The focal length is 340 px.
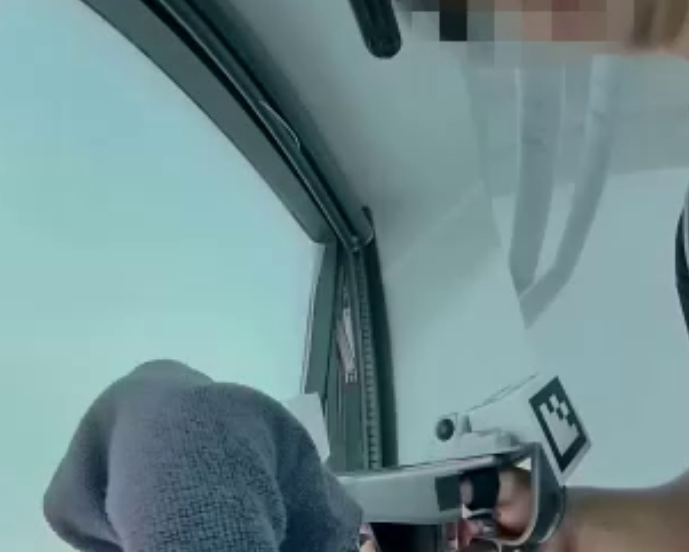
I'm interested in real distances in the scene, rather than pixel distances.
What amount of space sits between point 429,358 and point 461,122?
0.434 metres

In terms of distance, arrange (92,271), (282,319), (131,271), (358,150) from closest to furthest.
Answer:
(92,271), (131,271), (282,319), (358,150)

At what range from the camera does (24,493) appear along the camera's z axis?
15.5 centimetres

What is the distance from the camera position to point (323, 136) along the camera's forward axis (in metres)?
0.665

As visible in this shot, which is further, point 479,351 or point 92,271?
point 479,351

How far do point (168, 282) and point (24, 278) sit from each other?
16.6 centimetres

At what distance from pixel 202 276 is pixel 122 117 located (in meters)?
0.208

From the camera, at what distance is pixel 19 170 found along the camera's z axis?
21.7 centimetres

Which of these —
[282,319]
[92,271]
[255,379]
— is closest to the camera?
[92,271]

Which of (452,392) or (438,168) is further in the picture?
(438,168)

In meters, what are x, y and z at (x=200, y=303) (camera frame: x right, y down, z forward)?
(-0.176, 0.028, 0.409)

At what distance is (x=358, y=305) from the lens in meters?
0.749

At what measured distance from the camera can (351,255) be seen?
81.2 cm

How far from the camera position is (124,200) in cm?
32.2

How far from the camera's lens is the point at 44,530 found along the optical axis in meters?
0.159

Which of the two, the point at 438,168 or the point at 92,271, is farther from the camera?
the point at 438,168

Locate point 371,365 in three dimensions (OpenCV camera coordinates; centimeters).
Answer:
(5.7, 16.7, 67.4)

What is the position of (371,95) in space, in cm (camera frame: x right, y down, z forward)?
(5.7, -30.2, 60.9)

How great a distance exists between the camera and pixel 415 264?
0.806m

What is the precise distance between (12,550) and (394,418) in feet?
2.105

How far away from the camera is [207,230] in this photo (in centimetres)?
44.1

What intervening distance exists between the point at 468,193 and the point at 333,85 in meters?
0.391

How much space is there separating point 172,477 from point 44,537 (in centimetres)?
28.6
